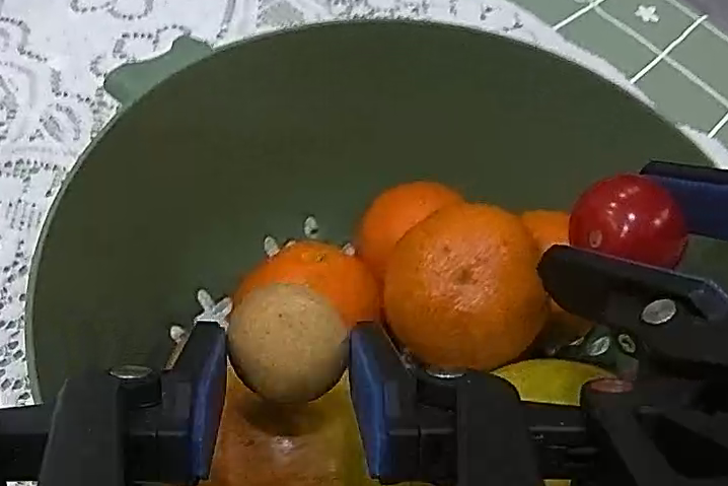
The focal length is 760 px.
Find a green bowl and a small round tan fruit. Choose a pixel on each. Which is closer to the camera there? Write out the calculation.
Green bowl: pixel (232, 145), depth ≈ 24.1 cm
Small round tan fruit: pixel (289, 337), depth ≈ 14.5 cm
Compare the depths: 14.5 < 24.1
Closer: small round tan fruit
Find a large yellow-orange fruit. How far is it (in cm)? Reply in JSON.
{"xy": [289, 484], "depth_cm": 16.0}
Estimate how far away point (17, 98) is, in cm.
32.6
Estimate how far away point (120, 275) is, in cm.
20.6
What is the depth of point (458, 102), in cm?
25.4
